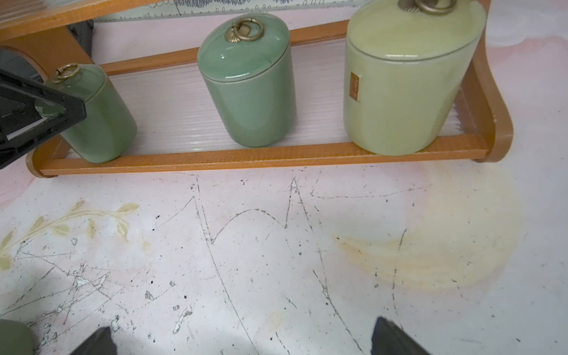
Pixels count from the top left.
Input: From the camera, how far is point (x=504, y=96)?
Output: 28.9 cm.
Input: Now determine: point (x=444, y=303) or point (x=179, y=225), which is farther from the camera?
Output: Point (x=179, y=225).
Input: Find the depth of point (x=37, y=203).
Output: 30.1 cm.
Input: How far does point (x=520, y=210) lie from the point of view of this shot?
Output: 23.6 cm.
